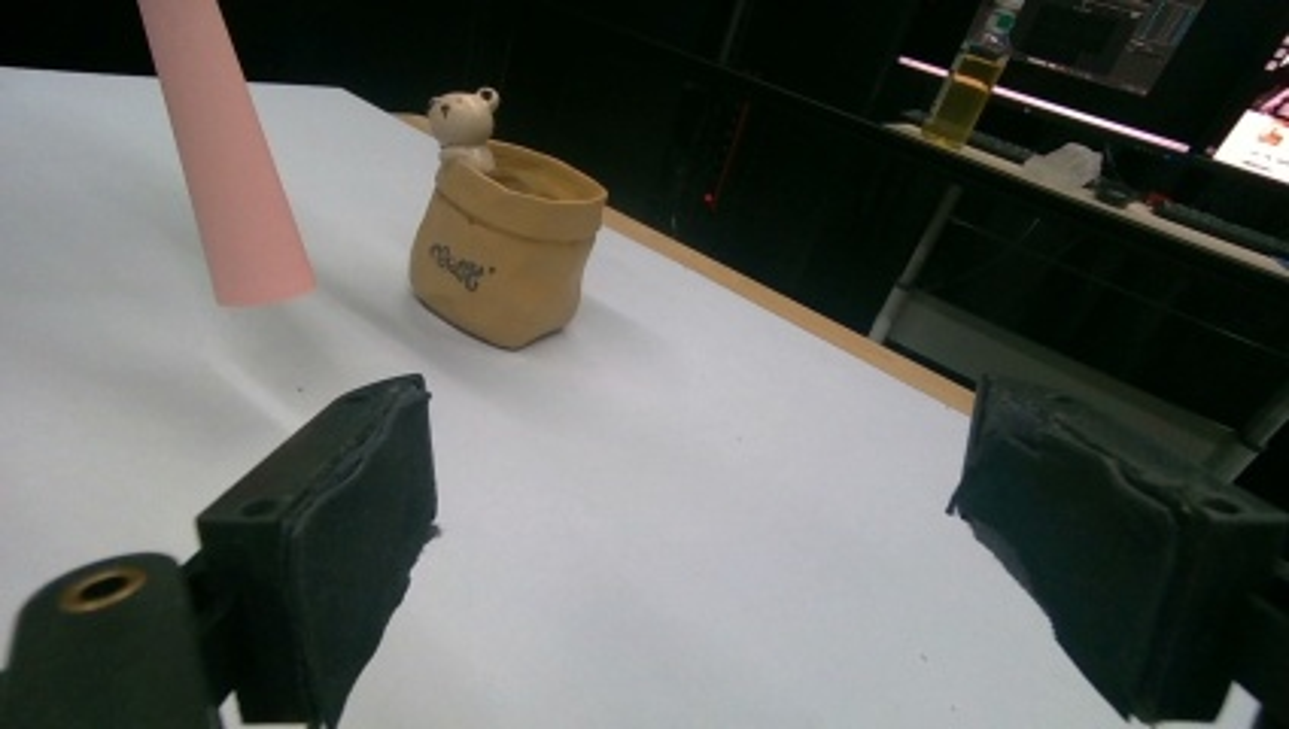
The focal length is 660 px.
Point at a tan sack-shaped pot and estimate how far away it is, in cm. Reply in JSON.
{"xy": [512, 220], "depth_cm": 28.2}
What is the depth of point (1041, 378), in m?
1.592
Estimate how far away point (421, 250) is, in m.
0.314
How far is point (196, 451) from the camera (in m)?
0.210
